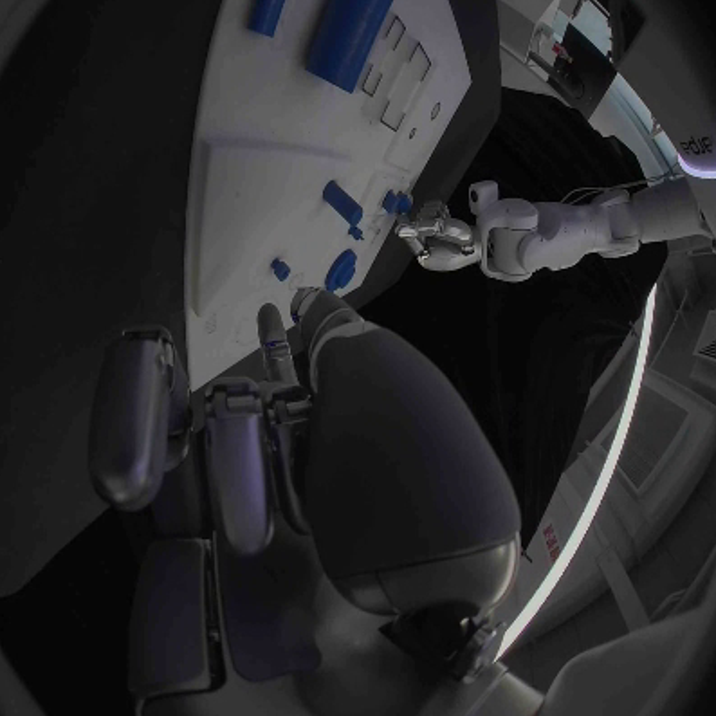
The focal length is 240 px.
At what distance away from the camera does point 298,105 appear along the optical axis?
127 millimetres

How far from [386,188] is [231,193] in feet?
0.763

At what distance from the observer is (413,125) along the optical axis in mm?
237

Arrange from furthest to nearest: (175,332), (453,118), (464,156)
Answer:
(464,156)
(453,118)
(175,332)

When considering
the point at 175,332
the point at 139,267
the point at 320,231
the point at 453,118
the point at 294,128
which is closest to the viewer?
the point at 139,267

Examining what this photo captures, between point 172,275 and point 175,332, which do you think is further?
point 175,332

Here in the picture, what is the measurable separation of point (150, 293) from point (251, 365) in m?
0.213

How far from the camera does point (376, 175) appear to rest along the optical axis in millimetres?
259

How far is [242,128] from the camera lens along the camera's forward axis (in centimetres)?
11.0

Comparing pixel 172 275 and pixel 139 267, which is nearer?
pixel 139 267

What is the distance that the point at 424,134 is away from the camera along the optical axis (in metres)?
0.272

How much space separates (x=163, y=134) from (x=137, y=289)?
85 millimetres

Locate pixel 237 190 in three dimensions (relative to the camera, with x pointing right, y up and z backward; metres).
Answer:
(-0.072, 0.083, -0.123)

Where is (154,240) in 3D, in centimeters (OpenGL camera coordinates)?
(-12.7, 6.0, -11.2)

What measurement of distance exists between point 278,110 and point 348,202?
0.273 ft

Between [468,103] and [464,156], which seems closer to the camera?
[468,103]

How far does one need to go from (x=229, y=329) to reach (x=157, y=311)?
0.086 metres

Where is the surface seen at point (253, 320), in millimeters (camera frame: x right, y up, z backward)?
(-118, 34, -257)

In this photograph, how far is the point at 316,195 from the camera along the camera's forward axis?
18.7cm

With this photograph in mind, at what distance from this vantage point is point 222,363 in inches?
10.08

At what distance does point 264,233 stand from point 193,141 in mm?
78

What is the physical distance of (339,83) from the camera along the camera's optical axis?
0.110m

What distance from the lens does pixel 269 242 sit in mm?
178
